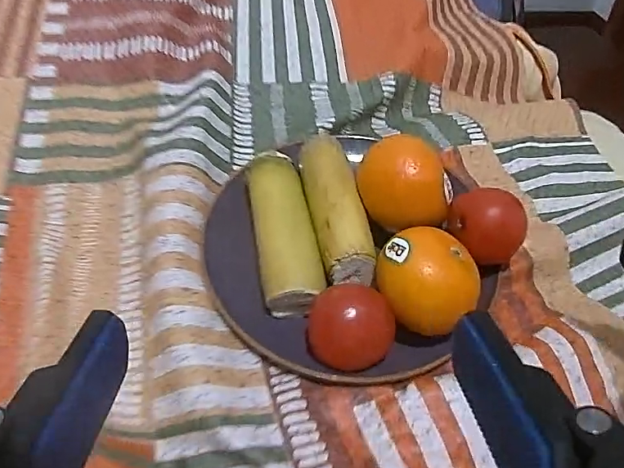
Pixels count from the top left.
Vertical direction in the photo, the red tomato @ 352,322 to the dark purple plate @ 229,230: up.
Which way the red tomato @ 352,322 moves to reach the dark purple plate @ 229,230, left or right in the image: left.
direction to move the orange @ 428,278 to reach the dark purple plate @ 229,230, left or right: left
